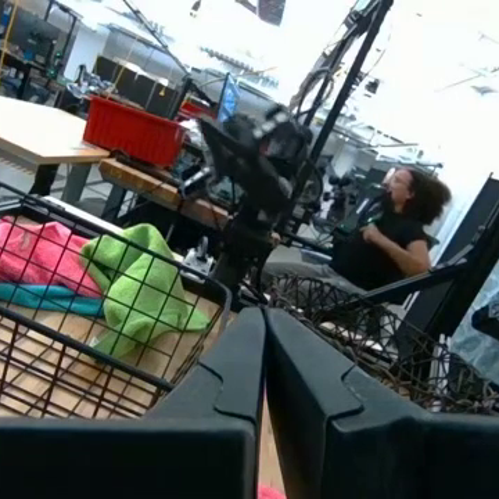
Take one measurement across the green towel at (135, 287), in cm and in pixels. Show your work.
Actual span ≈ 12.0 cm
Endpoints: (120, 240), (153, 339)
Span in pixels = sqrt((153 - 120)^2 + (339 - 240)^2) = 104 px
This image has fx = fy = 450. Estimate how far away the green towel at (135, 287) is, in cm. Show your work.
Distance = focal length * actual span / span in pixels = 450 * 12.0 / 104 = 51.9 cm
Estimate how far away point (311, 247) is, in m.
2.160
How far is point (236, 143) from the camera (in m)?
0.590
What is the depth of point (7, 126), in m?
1.627
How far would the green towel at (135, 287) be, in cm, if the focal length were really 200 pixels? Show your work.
Distance = focal length * actual span / span in pixels = 200 * 12.0 / 104 = 23.1 cm
